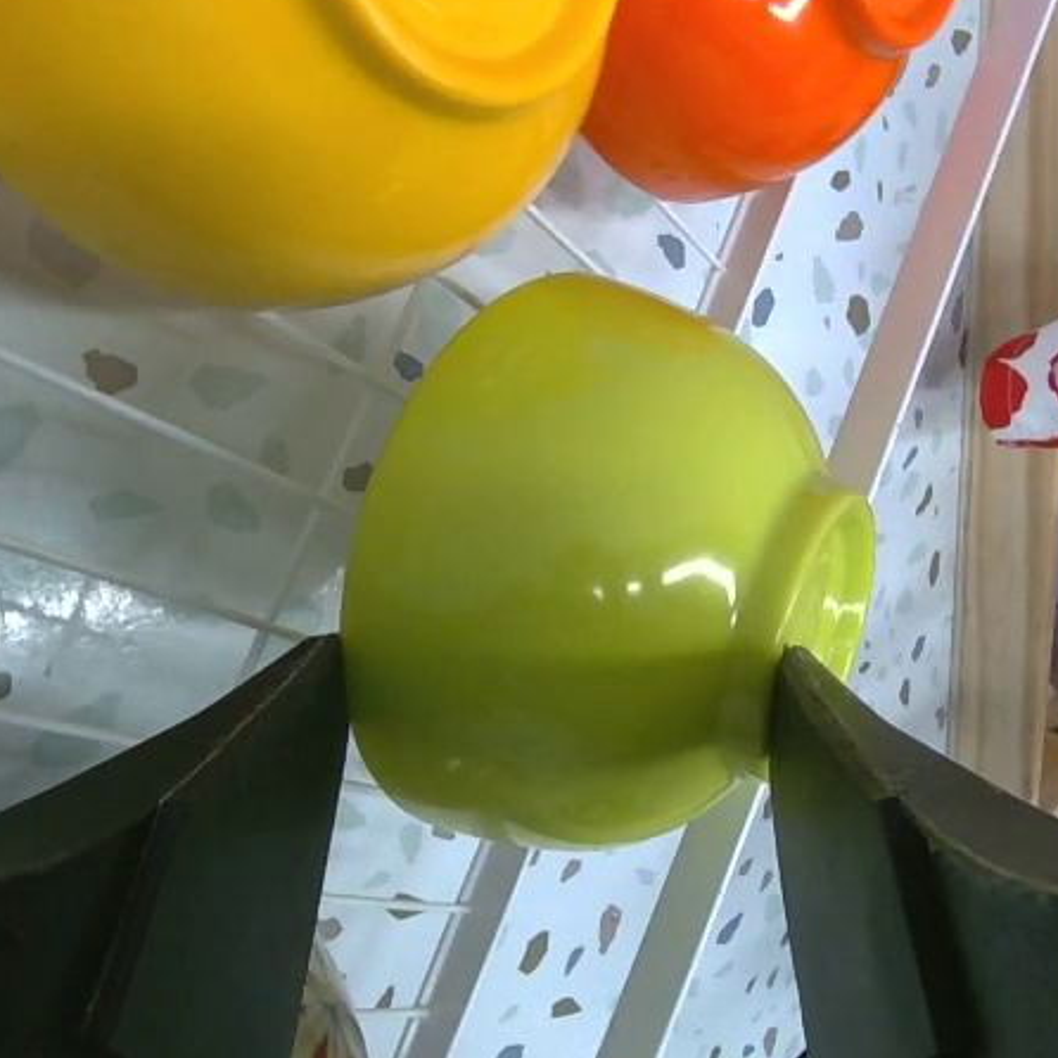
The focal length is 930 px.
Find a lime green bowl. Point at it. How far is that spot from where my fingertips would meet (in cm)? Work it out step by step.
Where the fingertips would meet: at (556, 656), depth ≈ 14.8 cm
Lime green bowl: at (606, 525), depth ≈ 12.9 cm
Ahead = object depth - fingertip depth = 12.9 - 14.8 = -1.9 cm
Right of the fingertips ≈ 0.8 cm
Down from the fingertips ≈ -2.1 cm
Straight-line distance = √(ahead² + right² + down²) = √((-1.9)² + 0.8² + (-2.1)²) = 2.9 cm
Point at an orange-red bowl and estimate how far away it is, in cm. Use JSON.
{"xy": [760, 39], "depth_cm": 18.2}
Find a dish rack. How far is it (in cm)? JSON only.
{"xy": [100, 494], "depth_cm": 19.5}
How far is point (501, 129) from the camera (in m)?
0.130
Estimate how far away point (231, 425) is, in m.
0.212
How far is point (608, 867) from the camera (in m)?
0.349
